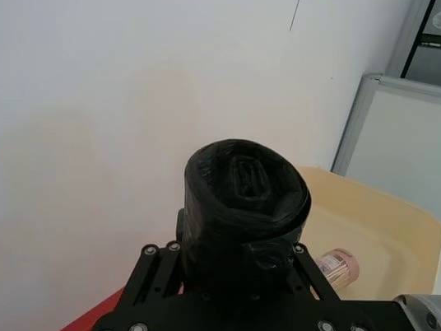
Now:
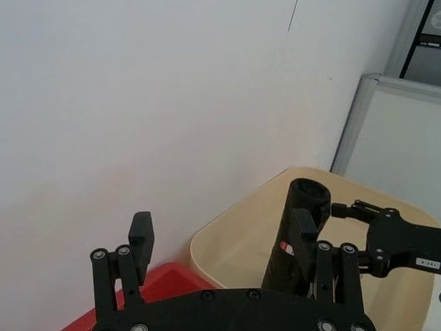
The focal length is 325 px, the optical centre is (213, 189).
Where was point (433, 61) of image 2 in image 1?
[434, 61]
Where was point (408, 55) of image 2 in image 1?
[409, 55]
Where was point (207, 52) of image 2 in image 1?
[209, 52]
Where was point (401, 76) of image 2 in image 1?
[402, 76]
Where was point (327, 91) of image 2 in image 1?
[328, 91]
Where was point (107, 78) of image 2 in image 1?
[110, 78]
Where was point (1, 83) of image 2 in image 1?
[5, 83]
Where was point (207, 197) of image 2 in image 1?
hidden
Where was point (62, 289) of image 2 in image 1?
[65, 288]
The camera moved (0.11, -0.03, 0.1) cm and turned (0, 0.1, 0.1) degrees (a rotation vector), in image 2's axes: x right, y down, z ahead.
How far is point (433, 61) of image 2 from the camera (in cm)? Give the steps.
In image 1: (434, 61)
Lens distortion: small
With the camera's turn undone = (434, 61) rotated by (0, -0.1, -0.1) degrees = (433, 61)
Disparity in x = 433 − 433 = 0 px, too small to triangulate
Depth by eye ≈ 95.1 cm
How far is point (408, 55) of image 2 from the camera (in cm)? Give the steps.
In image 1: (409, 55)
Lens distortion: small
With the camera's turn undone = (409, 55) rotated by (0, -0.1, -0.1) degrees = (408, 55)
Disparity in x = 408 − 408 = 0 px, too small to triangulate
Depth by eye ≈ 97.5 cm
